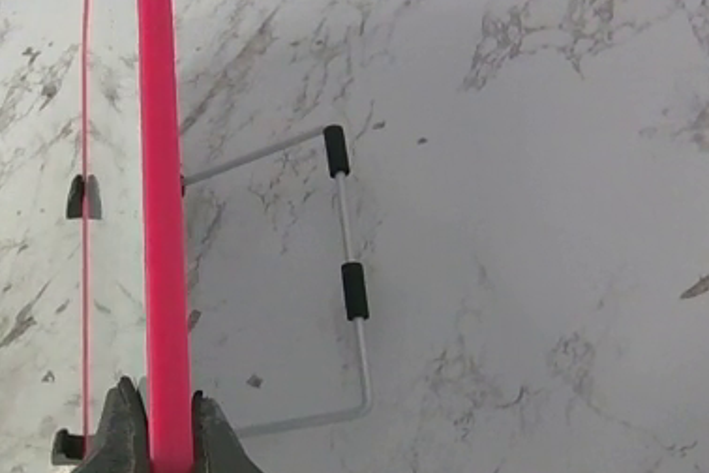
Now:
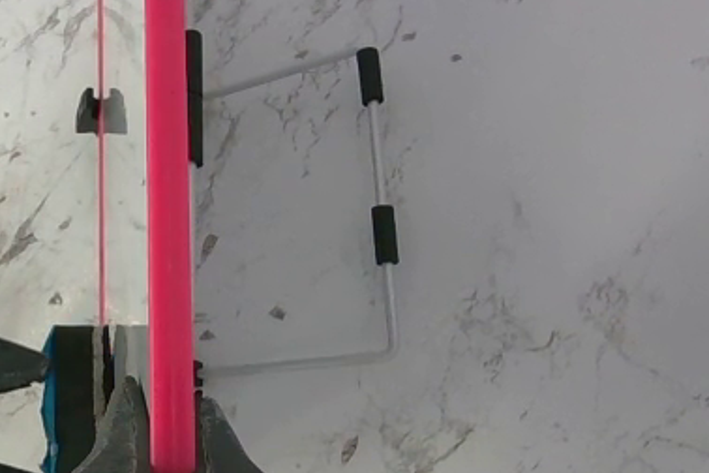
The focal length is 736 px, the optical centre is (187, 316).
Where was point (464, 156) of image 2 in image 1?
[431, 227]
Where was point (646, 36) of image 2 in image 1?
[595, 112]
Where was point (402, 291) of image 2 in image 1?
[374, 354]
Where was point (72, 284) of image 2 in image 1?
[64, 363]
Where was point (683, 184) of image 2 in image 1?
[640, 241]
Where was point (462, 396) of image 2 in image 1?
[433, 456]
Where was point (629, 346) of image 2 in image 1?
[598, 398]
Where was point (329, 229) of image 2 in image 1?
[305, 300]
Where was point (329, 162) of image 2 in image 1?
[306, 239]
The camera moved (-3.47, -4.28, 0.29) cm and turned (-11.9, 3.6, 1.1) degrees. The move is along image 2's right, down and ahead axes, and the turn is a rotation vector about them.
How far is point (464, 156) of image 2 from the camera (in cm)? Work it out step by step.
In image 1: (431, 227)
Lens distortion: small
Without the rotation = (431, 227) rotated by (11.9, -3.6, -1.1) degrees = (388, 64)
Parallax in y = 64 - 156 = -92 px
Pixels from centre = 64 - 316 = -252 px
Depth = (focal length * move down - pixels from centre * move ahead) / parallax = (736 * (-4.28) - (-252) * 0.29) / (-92) = (-3150.08 - (-73.08)) / (-92) = -3077 / (-92) = 33.4 cm
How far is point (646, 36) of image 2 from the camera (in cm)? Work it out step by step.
In image 1: (595, 112)
Lens distortion: small
Without the rotation = (595, 112) rotated by (11.9, -3.6, -1.1) degrees = (562, -63)
Parallax in y = -63 - 36 = -99 px
Pixels from centre = -63 - 316 = -379 px
Depth = (focal length * move down - pixels from centre * move ahead) / parallax = (736 * (-4.28) - (-379) * 0.29) / (-99) = (-3150.08 - (-109.91)) / (-99) = -3040.17 / (-99) = 30.7 cm
